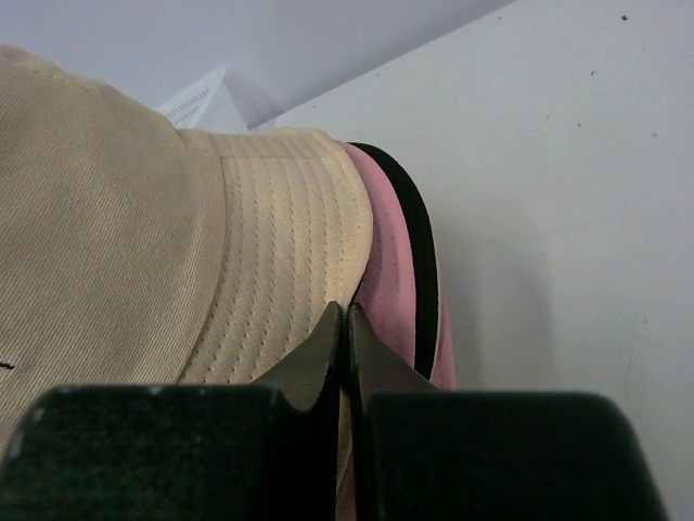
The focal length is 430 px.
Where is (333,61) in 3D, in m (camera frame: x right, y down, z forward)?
(-0.026, -0.278, 0.581)

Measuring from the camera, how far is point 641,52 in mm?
318

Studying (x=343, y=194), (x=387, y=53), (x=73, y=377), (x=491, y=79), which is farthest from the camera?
(x=387, y=53)

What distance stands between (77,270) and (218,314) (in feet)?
0.15

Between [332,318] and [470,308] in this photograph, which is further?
[470,308]

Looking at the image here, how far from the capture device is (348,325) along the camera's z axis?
12.6 centimetres

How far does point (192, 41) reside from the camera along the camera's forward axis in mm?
596

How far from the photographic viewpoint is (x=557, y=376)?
0.23m

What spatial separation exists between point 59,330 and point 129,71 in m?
0.68

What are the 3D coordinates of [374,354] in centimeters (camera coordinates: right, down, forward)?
(0.5, 2.1, 9.8)

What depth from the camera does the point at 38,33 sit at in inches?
25.01

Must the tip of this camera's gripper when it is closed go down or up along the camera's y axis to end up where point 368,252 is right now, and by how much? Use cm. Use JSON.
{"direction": "up", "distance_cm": 2.1}

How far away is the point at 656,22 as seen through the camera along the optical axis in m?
0.33

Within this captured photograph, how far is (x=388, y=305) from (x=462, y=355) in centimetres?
13.2

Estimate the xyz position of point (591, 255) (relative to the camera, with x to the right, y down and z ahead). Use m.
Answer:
(0.143, -0.005, 0.252)

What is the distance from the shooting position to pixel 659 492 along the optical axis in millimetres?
177

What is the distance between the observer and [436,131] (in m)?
0.41

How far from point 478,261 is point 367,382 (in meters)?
0.23

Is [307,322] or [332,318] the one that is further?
[307,322]

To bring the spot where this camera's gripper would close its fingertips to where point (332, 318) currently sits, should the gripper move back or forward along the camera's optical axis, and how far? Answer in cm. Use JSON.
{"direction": "back", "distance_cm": 2.1}

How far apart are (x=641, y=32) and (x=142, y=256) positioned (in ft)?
1.30

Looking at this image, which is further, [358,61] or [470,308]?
[358,61]

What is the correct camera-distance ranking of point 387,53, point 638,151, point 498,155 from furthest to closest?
point 387,53
point 498,155
point 638,151

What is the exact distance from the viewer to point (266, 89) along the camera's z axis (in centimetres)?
64.0

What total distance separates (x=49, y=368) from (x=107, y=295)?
2.6 cm

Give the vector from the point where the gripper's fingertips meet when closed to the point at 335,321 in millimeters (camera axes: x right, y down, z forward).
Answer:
(-4, 0, -24)

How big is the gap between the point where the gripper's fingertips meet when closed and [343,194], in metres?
0.05
